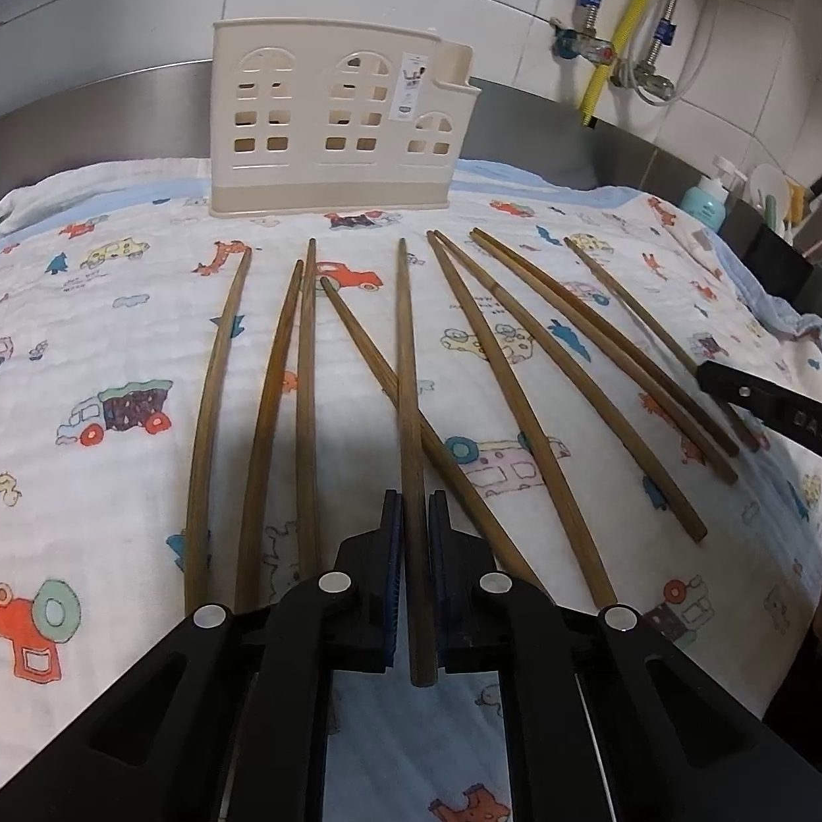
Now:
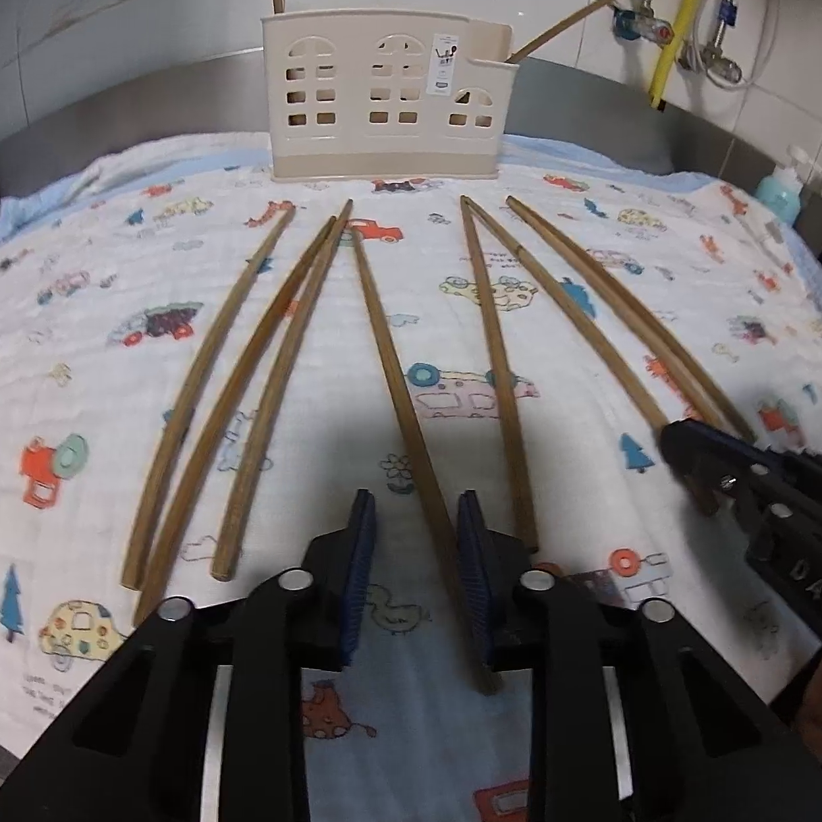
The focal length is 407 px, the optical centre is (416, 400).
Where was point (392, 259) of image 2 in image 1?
[381, 311]
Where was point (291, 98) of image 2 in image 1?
[240, 120]
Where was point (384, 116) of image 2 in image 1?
[342, 143]
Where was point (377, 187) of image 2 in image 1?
[332, 222]
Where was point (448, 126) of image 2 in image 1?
[406, 154]
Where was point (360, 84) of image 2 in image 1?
[319, 106]
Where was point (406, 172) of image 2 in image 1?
[359, 203]
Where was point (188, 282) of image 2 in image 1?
[142, 352]
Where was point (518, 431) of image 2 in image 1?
[570, 496]
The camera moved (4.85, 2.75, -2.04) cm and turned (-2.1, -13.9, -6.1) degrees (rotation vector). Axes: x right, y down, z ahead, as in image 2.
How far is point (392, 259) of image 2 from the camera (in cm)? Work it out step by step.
Match in image 1: (381, 311)
Lens distortion: small
With the camera's turn undone = (381, 311) rotated by (2.1, 13.9, 6.1) degrees = (491, 296)
Shift in x = 491 - 392 = 99 px
Pixels from centre = 491 - 416 = 75 px
Depth = (focal length * move right - pixels from centre * move ahead) / shift = (407 * 4.85 - 75 * (-2.04)) / 99 = (1973.95 - (-153)) / 99 = 2126.95 / 99 = 21.5 cm
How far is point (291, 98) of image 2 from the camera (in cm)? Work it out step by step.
Match in image 1: (240, 120)
Lens distortion: too large to triangulate
Depth by eye ~ 22.6 cm
